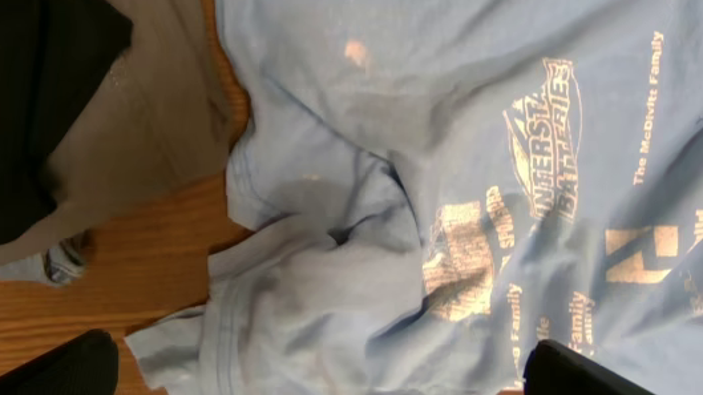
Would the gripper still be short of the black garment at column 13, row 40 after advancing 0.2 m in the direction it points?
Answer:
Nope
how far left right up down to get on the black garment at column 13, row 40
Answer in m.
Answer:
0.120 m left, 0.055 m up
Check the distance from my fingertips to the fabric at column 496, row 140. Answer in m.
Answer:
Approx. 0.234 m
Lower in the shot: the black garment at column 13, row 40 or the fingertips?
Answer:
The fingertips
